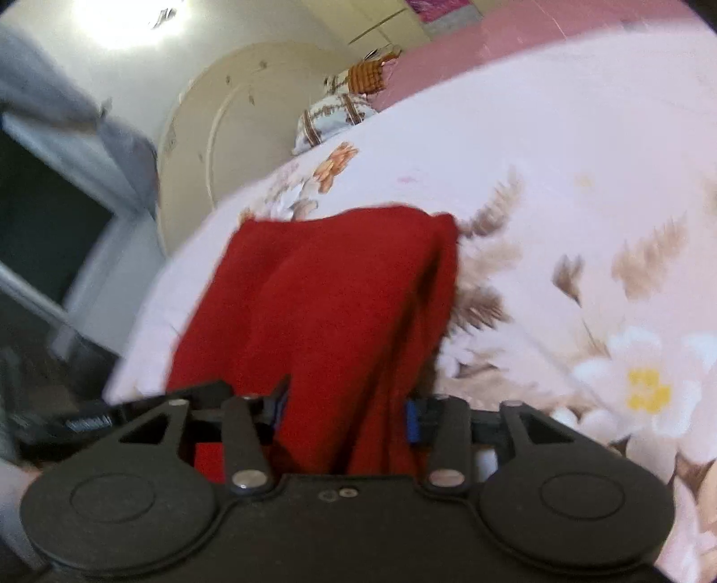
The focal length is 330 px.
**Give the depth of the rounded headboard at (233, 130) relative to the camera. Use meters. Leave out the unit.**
1.27

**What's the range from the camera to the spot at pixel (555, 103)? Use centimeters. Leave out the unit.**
18

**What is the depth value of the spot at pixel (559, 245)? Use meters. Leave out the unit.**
0.14

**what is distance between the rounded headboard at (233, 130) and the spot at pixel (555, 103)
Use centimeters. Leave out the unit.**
143

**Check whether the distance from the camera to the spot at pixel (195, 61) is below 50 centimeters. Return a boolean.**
False

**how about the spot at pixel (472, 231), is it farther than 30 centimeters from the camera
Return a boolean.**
False

